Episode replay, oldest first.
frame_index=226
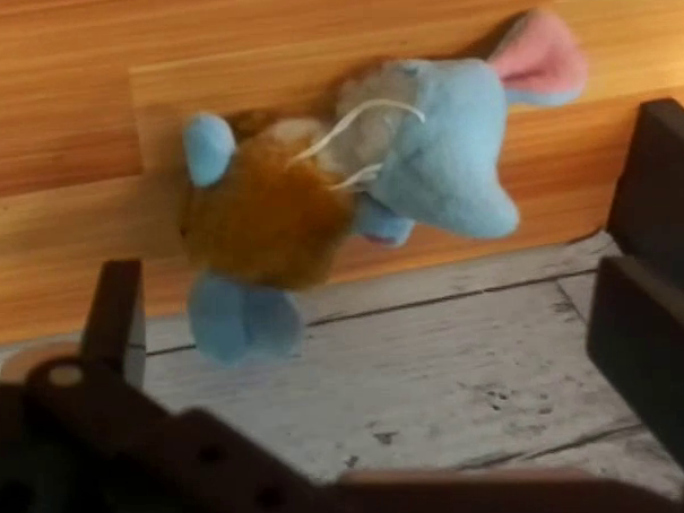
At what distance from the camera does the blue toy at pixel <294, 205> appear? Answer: It's roughly 19.0 centimetres from the lens.
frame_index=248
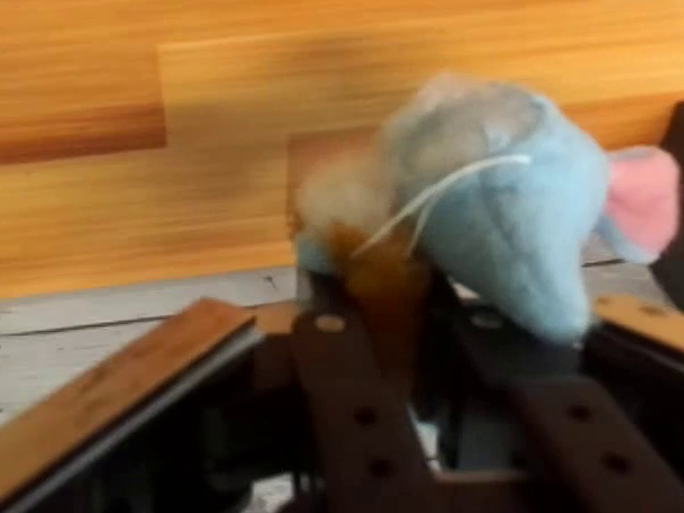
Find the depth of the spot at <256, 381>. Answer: About 12.1 centimetres from the camera.
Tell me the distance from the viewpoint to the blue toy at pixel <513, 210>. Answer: Depth: 13.2 centimetres.
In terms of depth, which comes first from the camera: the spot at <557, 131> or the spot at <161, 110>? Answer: The spot at <557, 131>.
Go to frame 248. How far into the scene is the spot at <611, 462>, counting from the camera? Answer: 9.6 centimetres from the camera.
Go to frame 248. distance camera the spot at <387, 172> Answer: Roughly 14.5 centimetres.
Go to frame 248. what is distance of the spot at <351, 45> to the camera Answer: I'd say 19.3 centimetres.
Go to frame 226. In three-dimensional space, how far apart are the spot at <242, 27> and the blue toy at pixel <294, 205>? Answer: Roughly 4.3 centimetres in a straight line.
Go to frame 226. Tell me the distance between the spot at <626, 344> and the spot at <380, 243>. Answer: Estimated: 7.9 centimetres.
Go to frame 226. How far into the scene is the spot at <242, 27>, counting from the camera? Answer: About 18.6 centimetres from the camera.
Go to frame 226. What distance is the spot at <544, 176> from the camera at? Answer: Looks like 24.0 centimetres.
